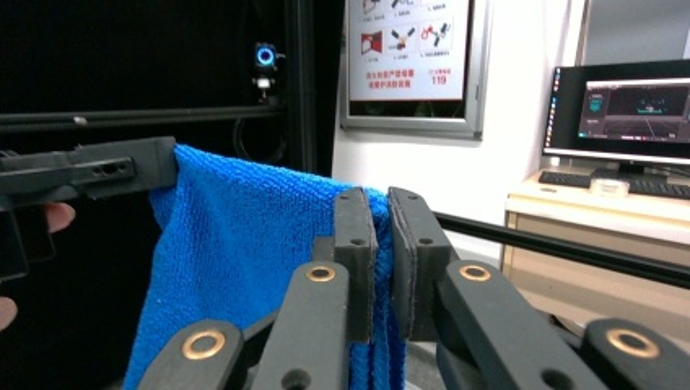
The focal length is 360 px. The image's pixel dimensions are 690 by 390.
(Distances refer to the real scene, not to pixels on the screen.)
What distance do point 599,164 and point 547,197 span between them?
521 mm

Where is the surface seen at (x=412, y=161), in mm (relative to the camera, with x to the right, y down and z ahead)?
(270, -131, 1402)

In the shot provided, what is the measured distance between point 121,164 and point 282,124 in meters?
1.296

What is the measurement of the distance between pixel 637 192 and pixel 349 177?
1.050m

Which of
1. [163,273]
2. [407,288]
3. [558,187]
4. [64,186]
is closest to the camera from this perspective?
[407,288]

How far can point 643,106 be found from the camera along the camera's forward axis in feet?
4.030

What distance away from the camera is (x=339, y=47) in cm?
137.7

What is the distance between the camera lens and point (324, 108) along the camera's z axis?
57.68 inches

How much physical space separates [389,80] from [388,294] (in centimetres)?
136.9

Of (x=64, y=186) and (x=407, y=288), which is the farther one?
(x=64, y=186)

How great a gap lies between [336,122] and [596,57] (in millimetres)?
1132

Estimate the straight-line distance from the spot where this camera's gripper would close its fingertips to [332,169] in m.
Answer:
1.566

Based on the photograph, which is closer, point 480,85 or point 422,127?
point 480,85

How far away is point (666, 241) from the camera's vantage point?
37.00 inches

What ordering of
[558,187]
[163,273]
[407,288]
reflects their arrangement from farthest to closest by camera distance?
[558,187], [163,273], [407,288]

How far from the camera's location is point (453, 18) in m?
1.165

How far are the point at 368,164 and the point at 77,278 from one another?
1101mm

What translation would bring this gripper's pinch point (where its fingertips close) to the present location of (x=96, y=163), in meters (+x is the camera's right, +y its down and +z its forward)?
(-0.119, -0.021, 0.044)

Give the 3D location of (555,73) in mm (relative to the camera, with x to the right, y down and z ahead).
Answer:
(832, -476, 1382)

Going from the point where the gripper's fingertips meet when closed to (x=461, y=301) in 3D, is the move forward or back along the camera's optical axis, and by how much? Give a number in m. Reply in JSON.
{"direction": "back", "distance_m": 0.050}

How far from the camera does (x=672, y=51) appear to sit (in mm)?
1326

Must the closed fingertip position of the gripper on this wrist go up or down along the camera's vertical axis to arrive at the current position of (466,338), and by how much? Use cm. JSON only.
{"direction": "down", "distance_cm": 1.8}

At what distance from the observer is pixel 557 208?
1.093 m

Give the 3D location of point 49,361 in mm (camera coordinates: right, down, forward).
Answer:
(-893, 507, 1066)

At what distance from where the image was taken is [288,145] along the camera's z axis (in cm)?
139.6

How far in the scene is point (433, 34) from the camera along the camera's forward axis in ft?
3.998
